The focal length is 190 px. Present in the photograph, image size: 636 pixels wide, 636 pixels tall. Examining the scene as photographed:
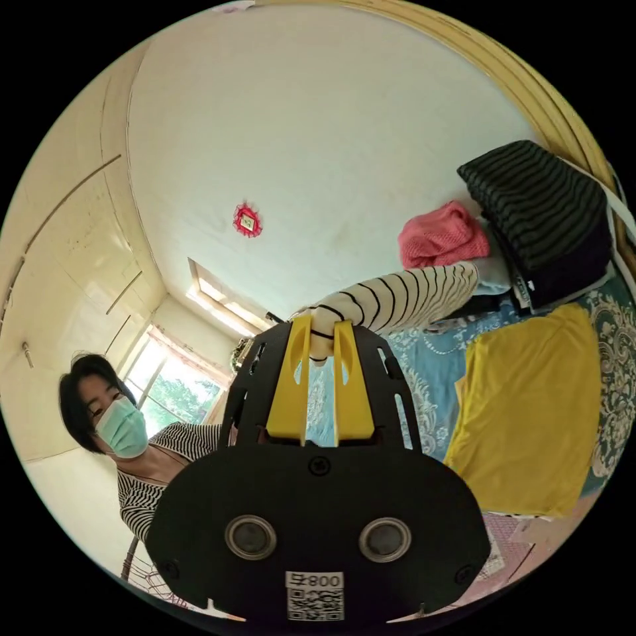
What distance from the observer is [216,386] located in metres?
3.46

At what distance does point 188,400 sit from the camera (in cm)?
315.3

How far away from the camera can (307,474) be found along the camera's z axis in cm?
4.3

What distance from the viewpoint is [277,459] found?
46 millimetres

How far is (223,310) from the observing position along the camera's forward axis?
2890mm

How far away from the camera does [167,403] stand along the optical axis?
9.611 ft

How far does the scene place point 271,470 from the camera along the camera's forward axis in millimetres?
43
